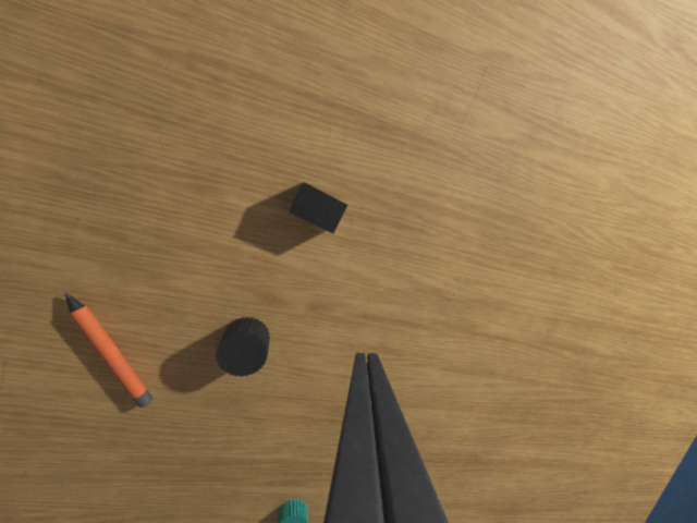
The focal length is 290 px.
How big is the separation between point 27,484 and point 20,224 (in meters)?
0.22

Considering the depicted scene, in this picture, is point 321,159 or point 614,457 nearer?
point 321,159

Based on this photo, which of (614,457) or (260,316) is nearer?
(260,316)

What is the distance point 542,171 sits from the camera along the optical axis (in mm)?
258

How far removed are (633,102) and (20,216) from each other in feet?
1.61

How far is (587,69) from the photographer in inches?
9.53

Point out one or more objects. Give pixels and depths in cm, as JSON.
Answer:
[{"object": "gear", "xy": [293, 512], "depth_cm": 28.6}, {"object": "pen", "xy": [108, 351], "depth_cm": 21.5}, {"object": "block", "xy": [318, 207], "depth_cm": 20.5}, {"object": "cap", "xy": [243, 347], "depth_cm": 21.7}]

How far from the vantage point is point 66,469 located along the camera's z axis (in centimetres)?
24.2

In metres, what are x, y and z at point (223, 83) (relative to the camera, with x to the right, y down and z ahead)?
(-0.084, -0.120, 0.195)

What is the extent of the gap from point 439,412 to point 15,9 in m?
0.44

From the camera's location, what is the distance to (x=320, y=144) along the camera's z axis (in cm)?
21.7

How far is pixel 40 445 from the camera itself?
23.3 cm

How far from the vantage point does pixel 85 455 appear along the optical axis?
0.795 ft

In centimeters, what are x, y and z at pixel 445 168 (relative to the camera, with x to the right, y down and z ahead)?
(8.1, -7.7, 24.0)

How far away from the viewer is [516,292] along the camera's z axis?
0.29 meters

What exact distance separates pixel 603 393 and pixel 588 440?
0.227 feet

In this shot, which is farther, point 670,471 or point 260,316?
point 670,471

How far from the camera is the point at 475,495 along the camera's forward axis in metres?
0.35
